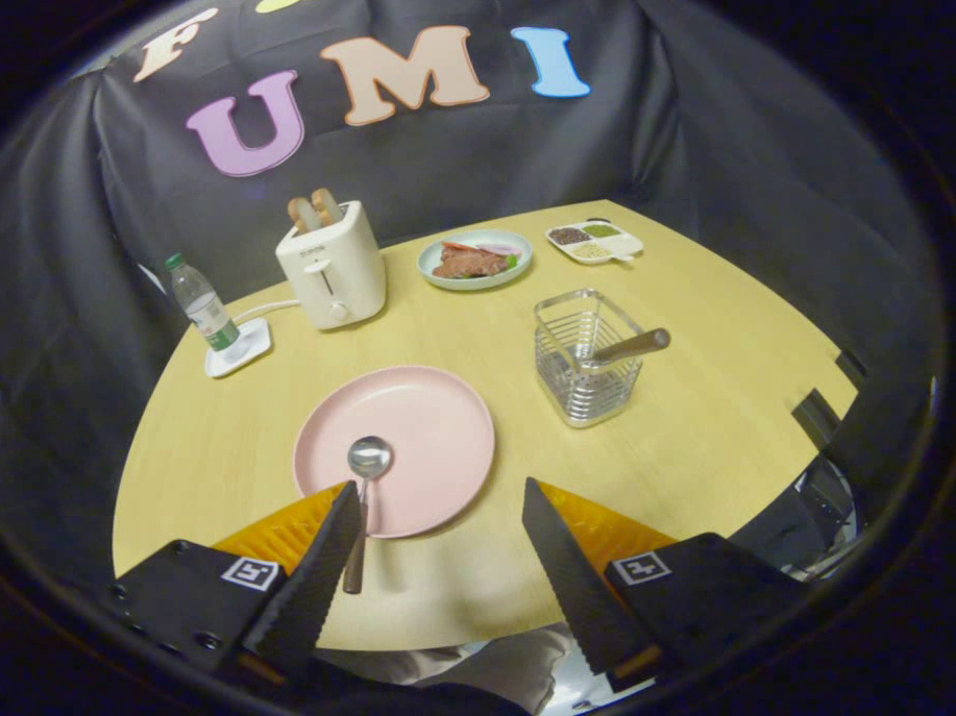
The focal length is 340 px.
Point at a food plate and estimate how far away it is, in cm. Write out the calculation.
Position in the image: (474, 238)
Endpoints: (418, 269), (531, 250)
Apparent size = sqrt((531 - 418)**2 + (269 - 250)**2) = 115 px
Real size ~ 20.9 cm
Depth = focal length * real size / apparent size = 340 * 20.9 / 115 = 61.8 cm
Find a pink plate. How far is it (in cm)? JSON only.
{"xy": [405, 404], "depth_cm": 37.1}
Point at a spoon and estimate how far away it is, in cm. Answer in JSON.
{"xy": [368, 453], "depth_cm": 32.1}
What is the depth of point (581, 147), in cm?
67.7
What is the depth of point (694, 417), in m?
0.280
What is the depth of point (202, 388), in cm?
48.2
